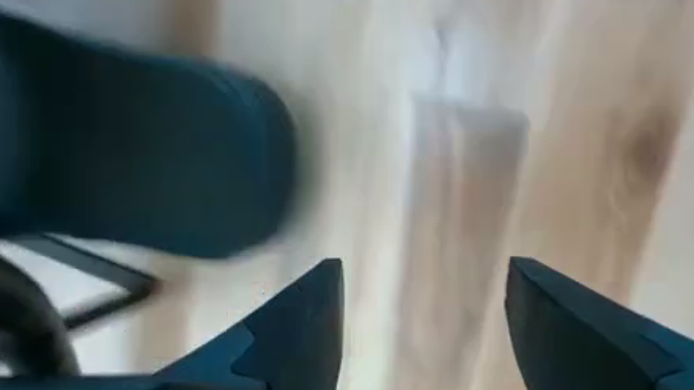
For this image, determine the depth of point (16, 117).
A) 0.217 metres
B) 0.707 metres
C) 0.120 metres
D) 0.392 metres
A
Find the distance between point (594, 183) and point (306, 250).
A) 0.171 metres
B) 0.111 metres
B
How far from the camera would you say point (372, 11) is?
A) 0.342 metres
B) 0.181 metres
B
distance from point (373, 65) to point (161, 147)?
A) 0.089 metres
B) 0.194 metres
A
what is distance of point (373, 65) to the camera
A) 0.110 metres
B) 0.305 metres
C) 0.509 metres
D) 0.183 metres
D
How far apart are point (372, 11) and point (616, 239) in real space, point to point?
A) 0.171 metres
B) 0.113 metres
C) 0.260 metres
D) 0.074 metres
B
